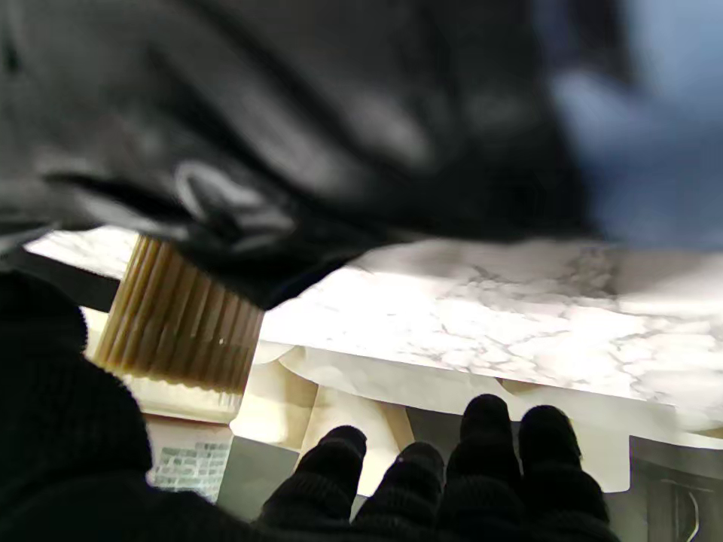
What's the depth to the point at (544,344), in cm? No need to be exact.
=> Roughly 26cm.
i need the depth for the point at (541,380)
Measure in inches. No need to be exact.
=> Roughly 15in.
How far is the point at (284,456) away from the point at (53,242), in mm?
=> Roughly 500mm.
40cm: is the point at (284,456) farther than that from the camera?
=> Yes.
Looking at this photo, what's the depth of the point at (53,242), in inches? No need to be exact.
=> Roughly 10in.
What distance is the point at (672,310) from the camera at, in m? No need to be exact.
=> Roughly 0.17m.
